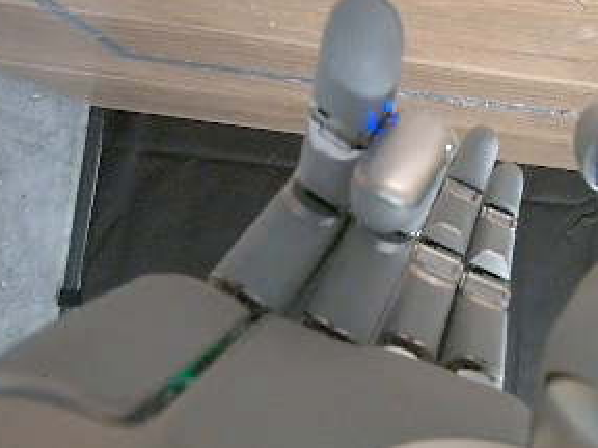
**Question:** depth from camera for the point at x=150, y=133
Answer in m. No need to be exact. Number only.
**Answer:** 0.80

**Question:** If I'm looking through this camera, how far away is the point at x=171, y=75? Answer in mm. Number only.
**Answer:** 548

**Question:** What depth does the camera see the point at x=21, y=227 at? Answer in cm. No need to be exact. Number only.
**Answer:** 77

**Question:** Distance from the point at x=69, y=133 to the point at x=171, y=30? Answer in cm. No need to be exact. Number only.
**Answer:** 46

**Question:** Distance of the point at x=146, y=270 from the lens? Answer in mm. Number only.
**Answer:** 813

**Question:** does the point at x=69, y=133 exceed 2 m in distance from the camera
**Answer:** No.

